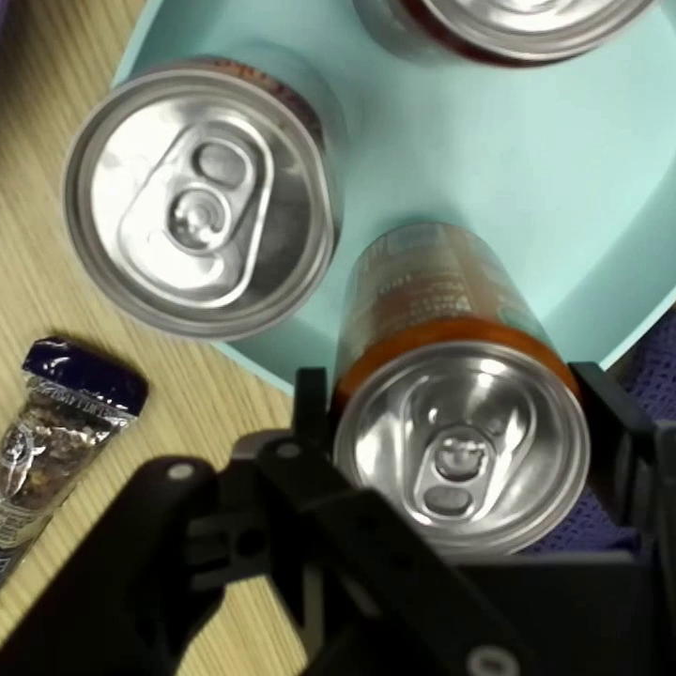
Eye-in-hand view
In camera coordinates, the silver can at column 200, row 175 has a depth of 0.132m.
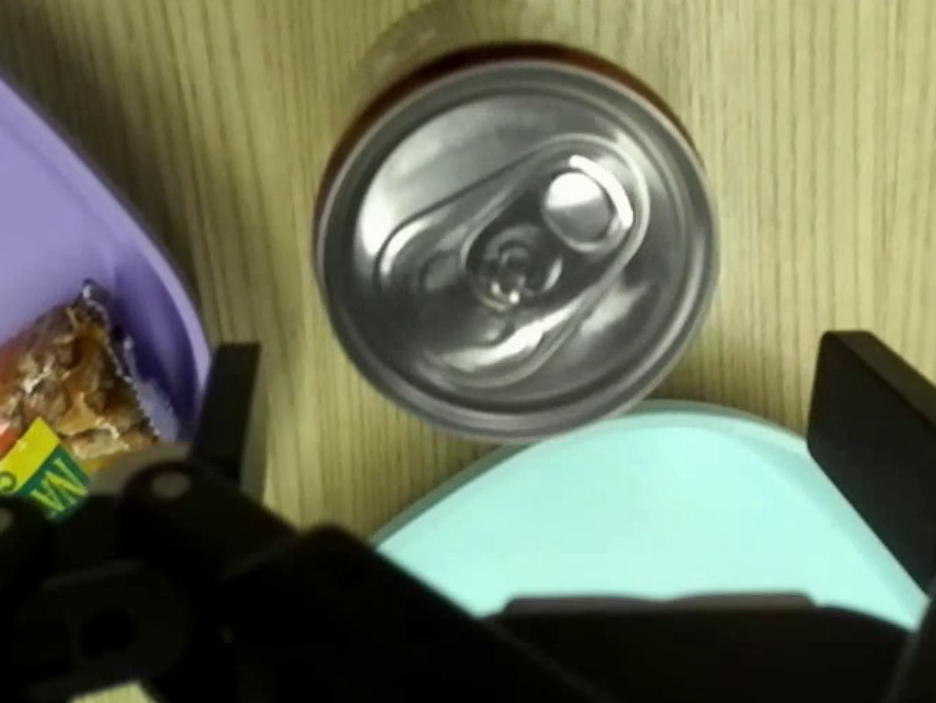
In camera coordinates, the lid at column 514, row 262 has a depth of 0.140m.
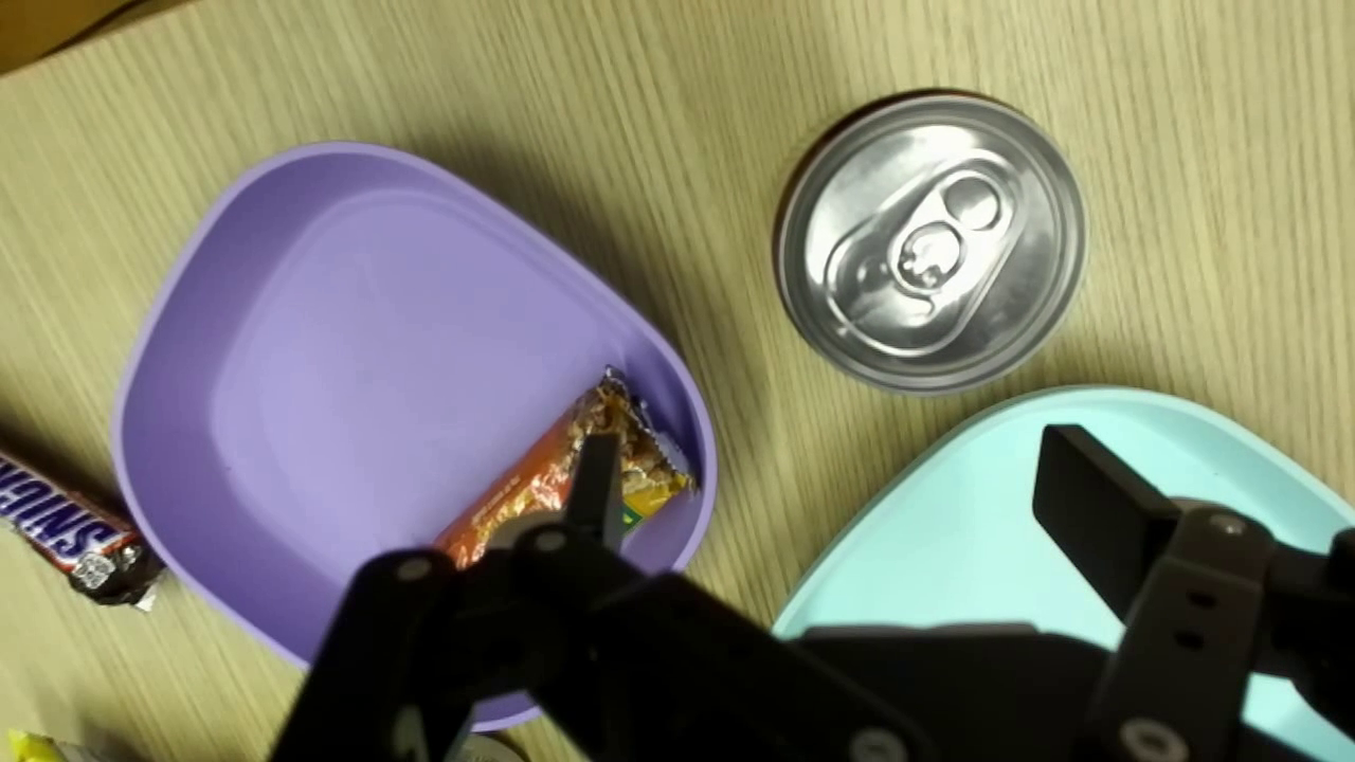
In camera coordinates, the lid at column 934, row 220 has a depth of 0.138m.
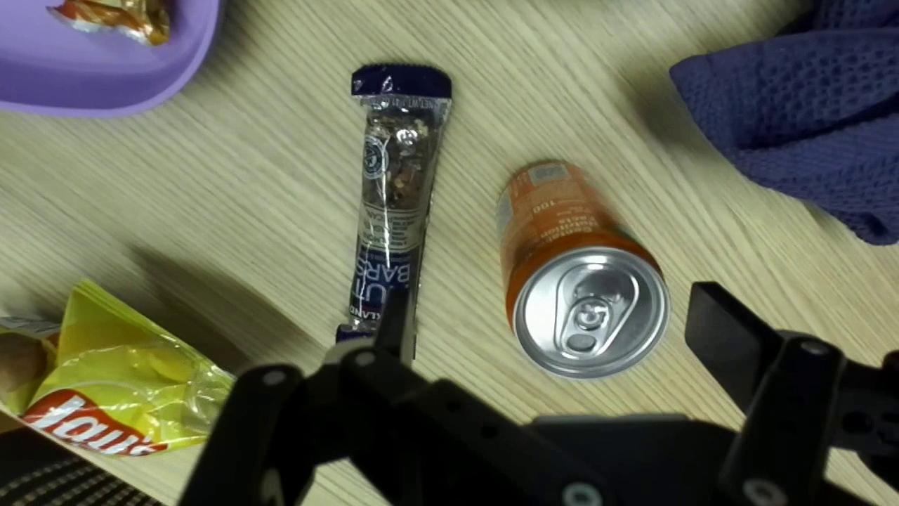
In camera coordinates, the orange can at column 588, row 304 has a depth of 0.176m.
